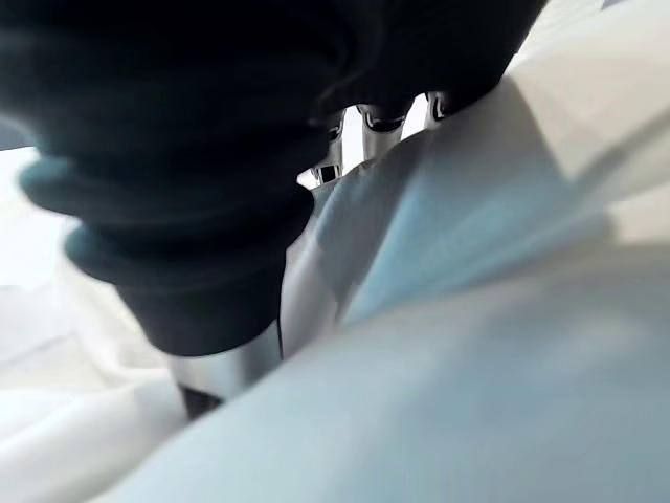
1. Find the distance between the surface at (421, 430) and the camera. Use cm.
Its depth is about 8.3cm.
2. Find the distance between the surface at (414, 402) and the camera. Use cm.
Its depth is about 7.9cm.
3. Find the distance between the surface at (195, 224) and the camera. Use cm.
Its depth is about 6.8cm.
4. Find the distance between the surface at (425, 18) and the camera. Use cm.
Its depth is about 8.7cm.
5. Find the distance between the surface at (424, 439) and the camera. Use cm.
Its depth is about 8.4cm.
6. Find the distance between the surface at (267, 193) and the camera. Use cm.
Its depth is about 7.0cm.
